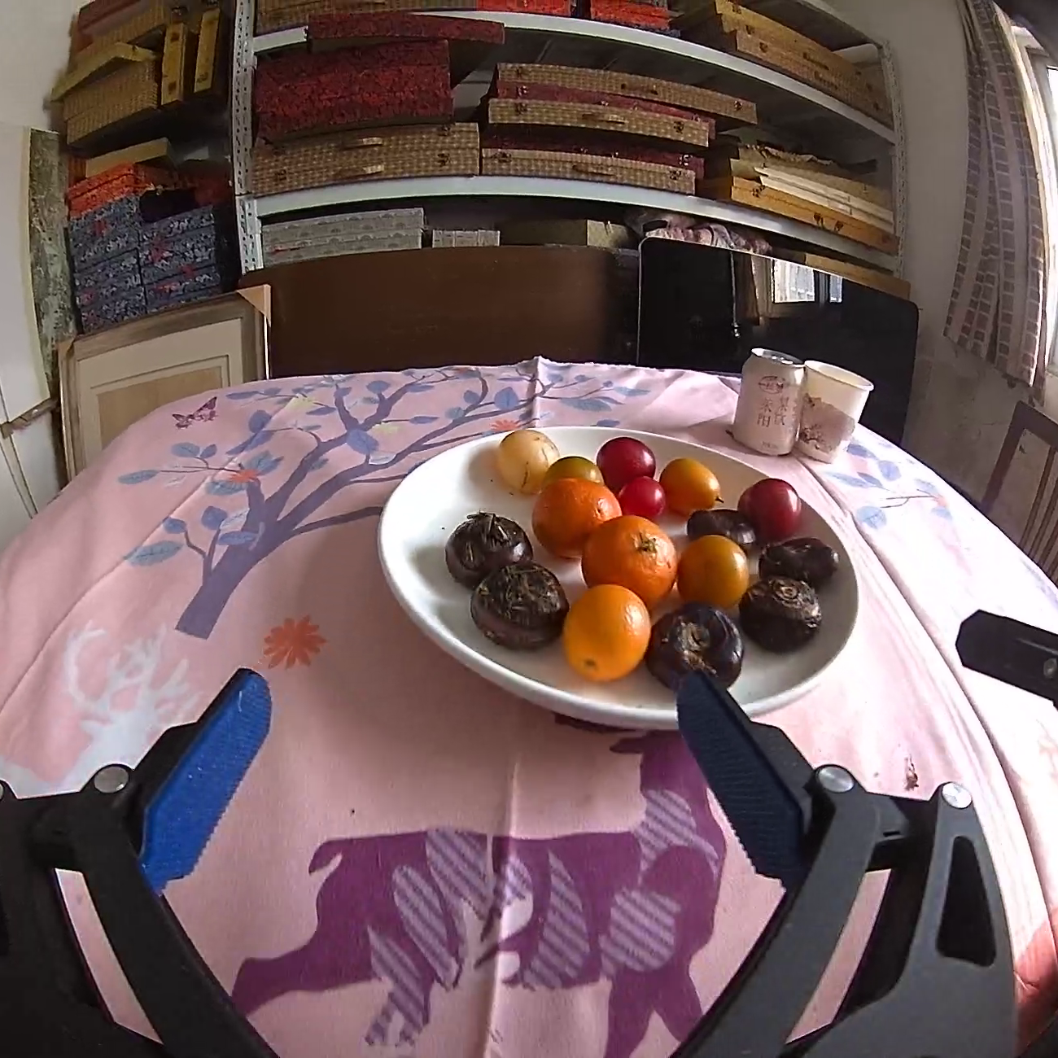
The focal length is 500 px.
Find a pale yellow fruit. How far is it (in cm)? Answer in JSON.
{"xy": [526, 453], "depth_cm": 31.1}
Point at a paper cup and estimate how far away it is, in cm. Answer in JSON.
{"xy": [834, 391], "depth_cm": 35.0}
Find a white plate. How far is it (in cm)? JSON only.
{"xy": [459, 483], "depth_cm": 31.7}
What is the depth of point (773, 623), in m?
0.197
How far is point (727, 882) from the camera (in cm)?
12.5
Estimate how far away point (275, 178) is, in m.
0.874
